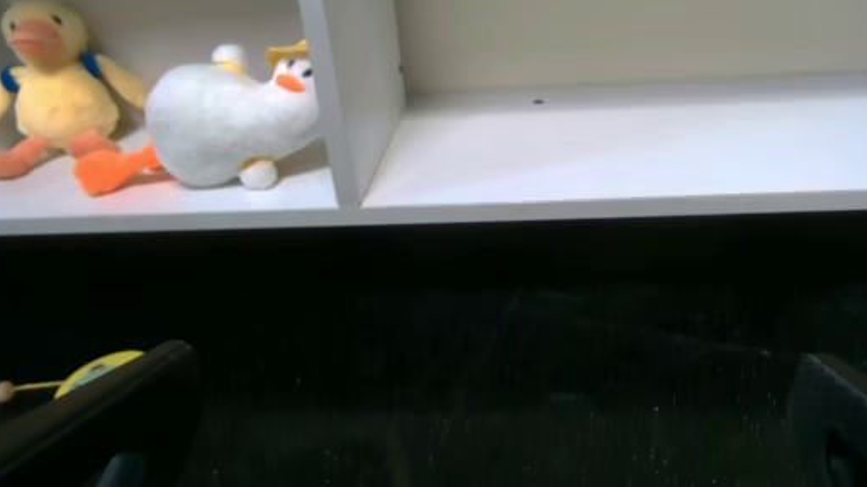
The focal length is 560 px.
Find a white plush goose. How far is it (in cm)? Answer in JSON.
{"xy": [229, 123], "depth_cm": 32.9}
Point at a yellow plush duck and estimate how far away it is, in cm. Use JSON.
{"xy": [41, 83], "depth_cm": 40.5}
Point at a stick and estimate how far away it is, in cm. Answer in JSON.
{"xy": [38, 386], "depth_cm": 33.2}
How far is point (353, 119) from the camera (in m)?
0.314
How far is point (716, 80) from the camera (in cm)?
47.5
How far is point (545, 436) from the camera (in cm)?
28.0
